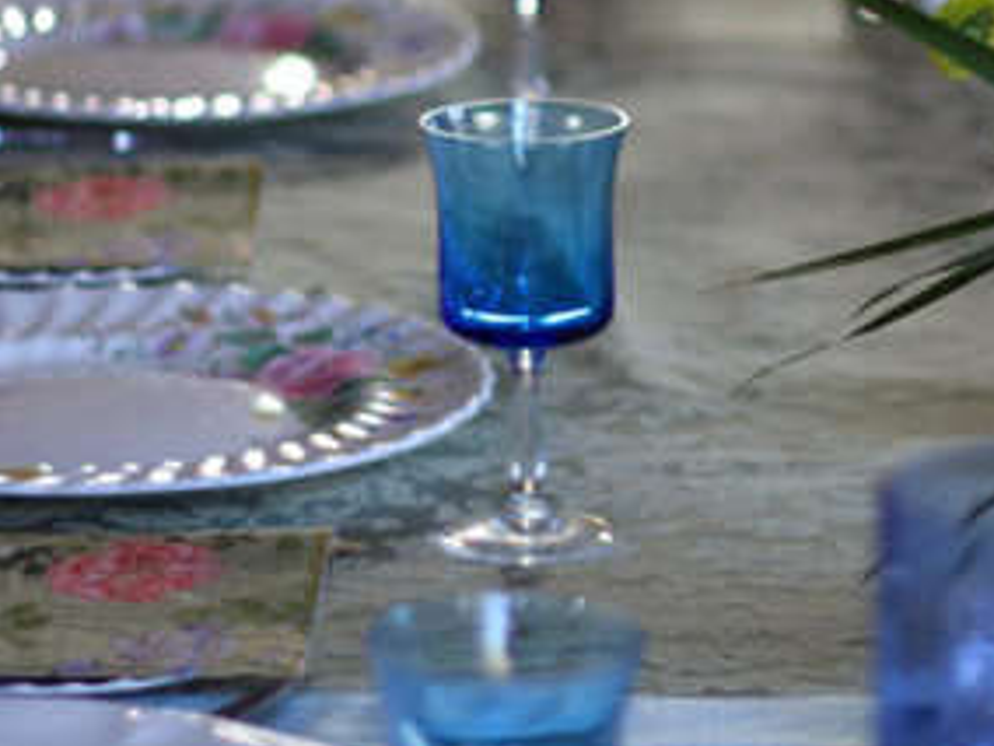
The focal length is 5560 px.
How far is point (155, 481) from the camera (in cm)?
179.5
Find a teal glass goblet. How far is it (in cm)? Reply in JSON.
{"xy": [526, 281], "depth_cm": 175.4}
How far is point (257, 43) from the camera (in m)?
2.409
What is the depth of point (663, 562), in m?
1.795
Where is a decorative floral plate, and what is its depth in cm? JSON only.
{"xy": [99, 390], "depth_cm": 191.2}
